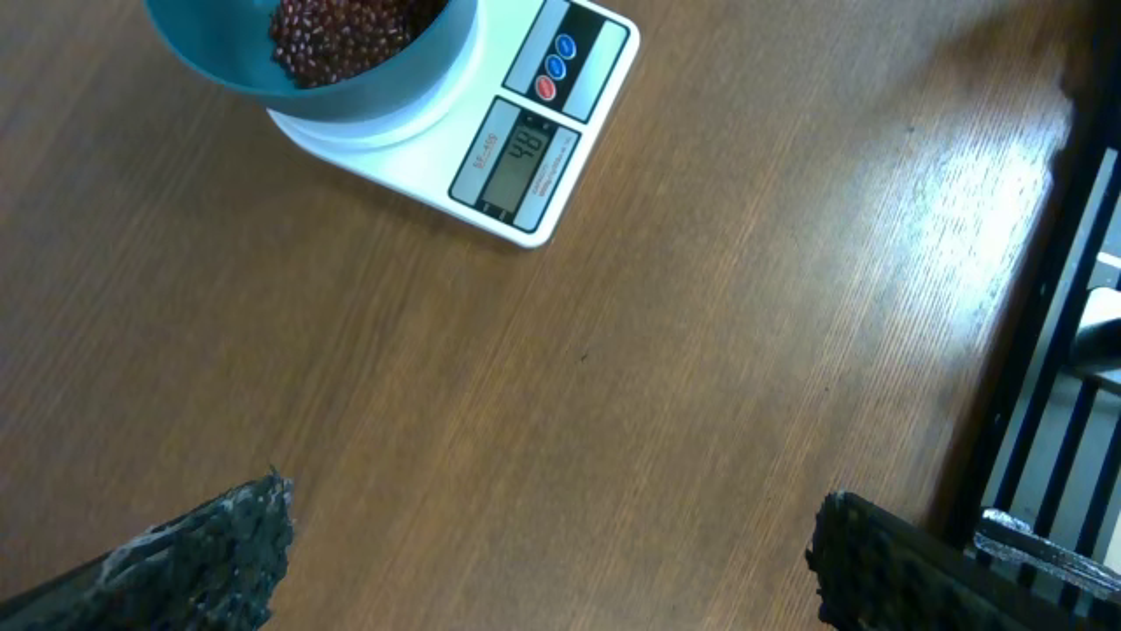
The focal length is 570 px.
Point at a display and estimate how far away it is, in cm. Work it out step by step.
Pixel: (528, 146)
Edges: (498, 205), (535, 128)
Size in the image = √((535 − 498)² + (205 − 128)²) = 85 px
Physical size ≈ 5.1 cm
Distance = focal length × physical size / size in the image = 570 × 5.1 / 85 = 34.2 cm
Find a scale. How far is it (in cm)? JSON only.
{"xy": [480, 149], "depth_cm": 33.0}
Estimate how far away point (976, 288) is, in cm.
31.8
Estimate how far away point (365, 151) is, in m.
0.332
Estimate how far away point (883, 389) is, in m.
0.313
